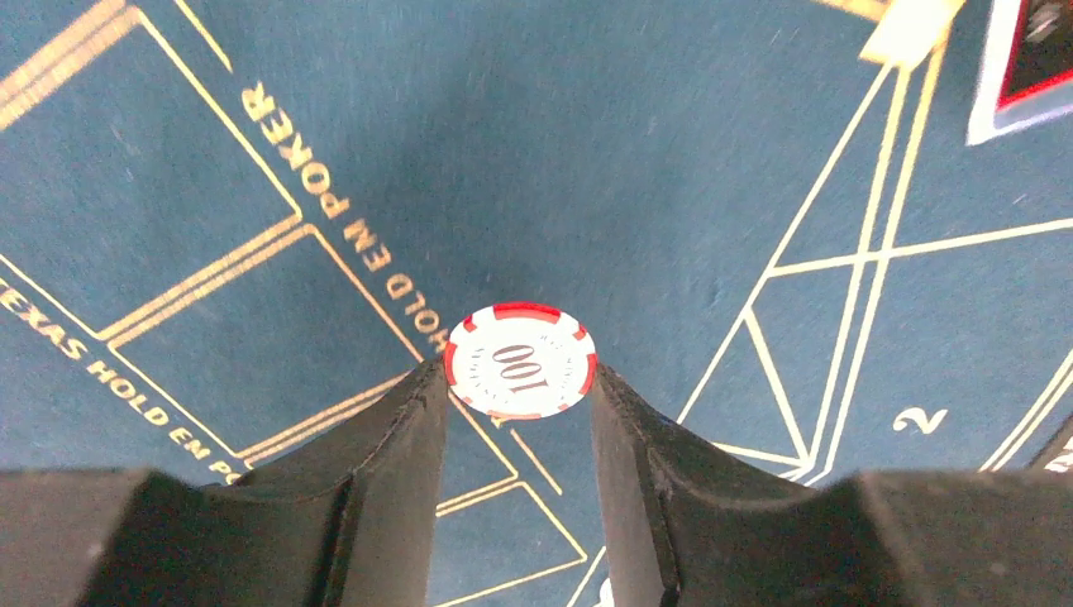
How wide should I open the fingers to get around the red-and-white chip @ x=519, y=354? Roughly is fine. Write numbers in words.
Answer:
four centimetres
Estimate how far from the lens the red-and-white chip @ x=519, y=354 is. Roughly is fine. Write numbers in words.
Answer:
fourteen centimetres
